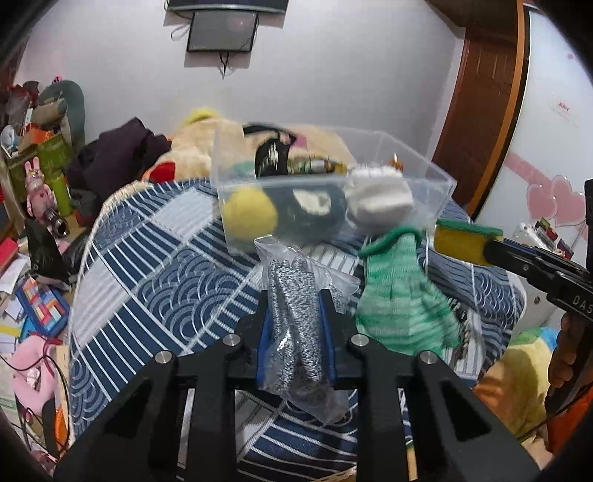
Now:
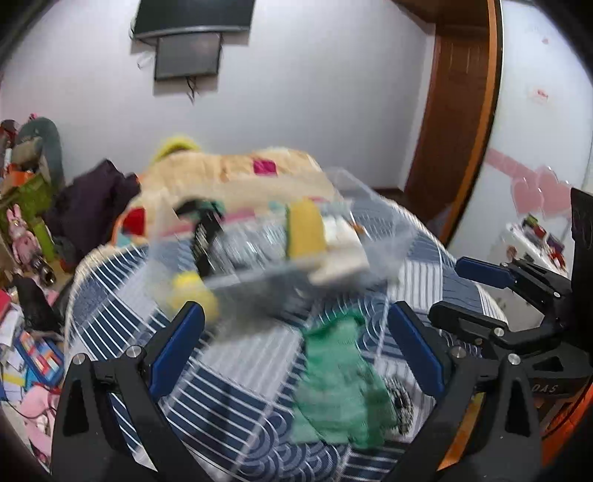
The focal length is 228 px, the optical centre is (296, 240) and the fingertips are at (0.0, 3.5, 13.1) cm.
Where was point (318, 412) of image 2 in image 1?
[386, 323]
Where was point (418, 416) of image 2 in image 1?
[475, 349]
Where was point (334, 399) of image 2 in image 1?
[403, 309]
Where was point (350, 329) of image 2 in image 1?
[412, 244]
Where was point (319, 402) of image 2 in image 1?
[388, 312]
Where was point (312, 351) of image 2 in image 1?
[373, 267]
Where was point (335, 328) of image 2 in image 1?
[398, 242]
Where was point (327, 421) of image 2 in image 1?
[395, 335]
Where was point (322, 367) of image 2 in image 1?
[388, 276]
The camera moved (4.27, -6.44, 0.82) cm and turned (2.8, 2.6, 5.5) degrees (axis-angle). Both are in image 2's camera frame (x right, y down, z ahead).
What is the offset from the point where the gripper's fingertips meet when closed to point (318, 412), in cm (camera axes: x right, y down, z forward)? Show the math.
In image 1: (386, 323)
Lens distortion: too large to triangulate
Depth ≈ 12.7 cm
Right of the camera ≈ 1.5 cm
Down from the camera ≈ 12.1 cm
From the fingertips = (right, down, depth) - fingertips = (1.5, 12.1, 12.7) - (0.0, 3.5, 13.1) = (1.5, 8.6, -0.4) cm
Between the fingers? no
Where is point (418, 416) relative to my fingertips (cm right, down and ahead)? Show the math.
In image 1: (475, 349)
Lens distortion: too large to triangulate
Depth ≈ 13.0 cm
Right of the camera ≈ 10.4 cm
Down from the camera ≈ 15.1 cm
From the fingertips = (right, down, depth) - fingertips = (10.4, 15.1, 13.0) - (0.0, 3.5, 13.1) = (10.4, 11.6, -0.1) cm
Between the fingers? no
